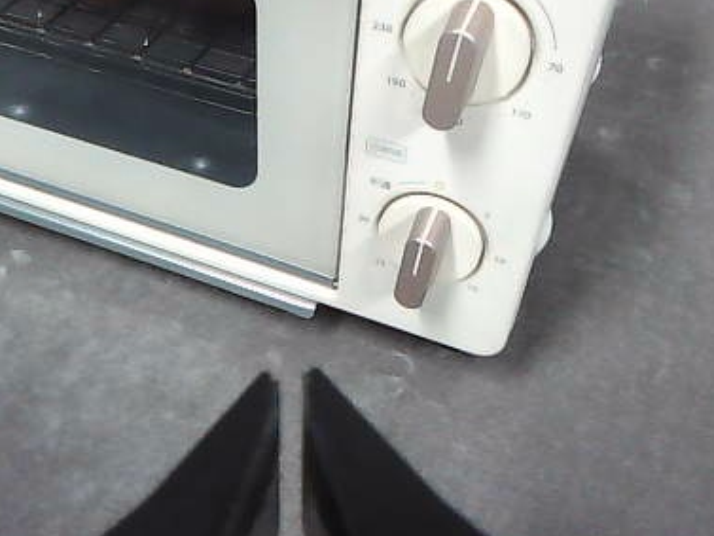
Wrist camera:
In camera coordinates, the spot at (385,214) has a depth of 11.1 in.
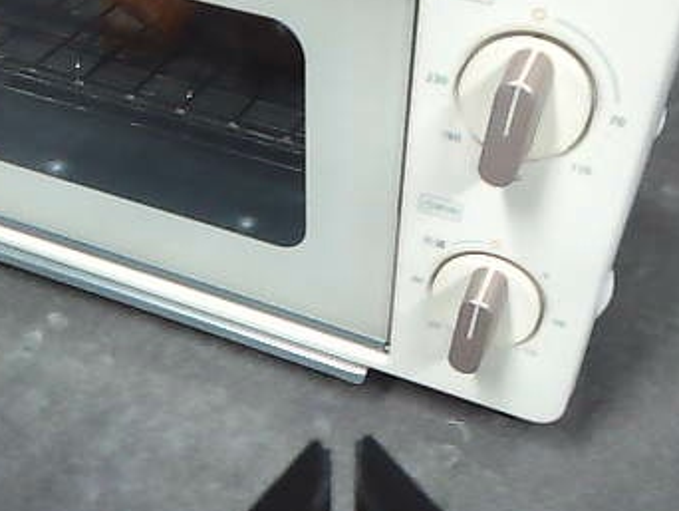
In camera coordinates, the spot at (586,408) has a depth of 13.8 in.
